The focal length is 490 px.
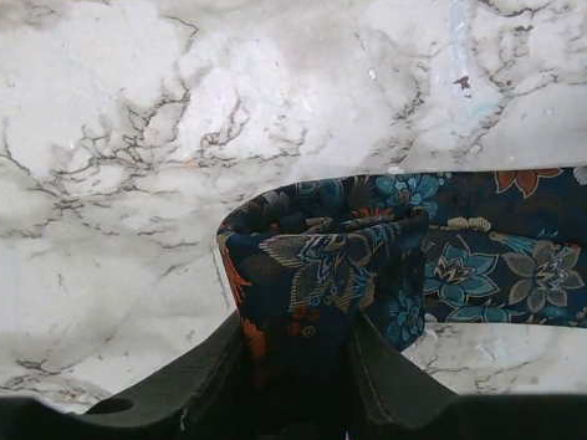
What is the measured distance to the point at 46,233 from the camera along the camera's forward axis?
249 millimetres

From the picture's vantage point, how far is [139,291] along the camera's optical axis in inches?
9.68

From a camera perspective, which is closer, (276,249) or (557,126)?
(276,249)

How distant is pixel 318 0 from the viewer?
21.0 centimetres

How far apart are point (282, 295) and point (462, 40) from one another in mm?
148

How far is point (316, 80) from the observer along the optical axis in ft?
0.707

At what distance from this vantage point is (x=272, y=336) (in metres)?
0.116

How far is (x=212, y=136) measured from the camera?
227 mm

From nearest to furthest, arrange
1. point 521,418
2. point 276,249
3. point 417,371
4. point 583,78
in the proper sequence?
point 521,418
point 417,371
point 276,249
point 583,78

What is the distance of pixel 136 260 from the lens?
243 millimetres

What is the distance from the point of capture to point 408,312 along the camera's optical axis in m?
0.165

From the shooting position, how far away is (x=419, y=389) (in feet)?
0.261

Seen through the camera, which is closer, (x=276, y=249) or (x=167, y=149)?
(x=276, y=249)

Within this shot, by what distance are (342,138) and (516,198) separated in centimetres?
7.9

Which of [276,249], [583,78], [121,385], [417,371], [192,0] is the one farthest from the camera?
[121,385]

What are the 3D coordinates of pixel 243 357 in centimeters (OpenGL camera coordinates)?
(-1.2, -3.2, -11.3)

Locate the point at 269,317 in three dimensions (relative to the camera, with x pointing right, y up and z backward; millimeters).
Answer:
(-6, -23, -115)

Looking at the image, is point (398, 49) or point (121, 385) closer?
point (398, 49)

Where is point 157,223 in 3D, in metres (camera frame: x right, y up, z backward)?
(-0.065, -0.002, -0.238)

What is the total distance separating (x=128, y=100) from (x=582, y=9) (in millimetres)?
197

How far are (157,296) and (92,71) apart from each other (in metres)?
0.109

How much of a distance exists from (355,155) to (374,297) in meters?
0.084

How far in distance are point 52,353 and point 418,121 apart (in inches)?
8.64
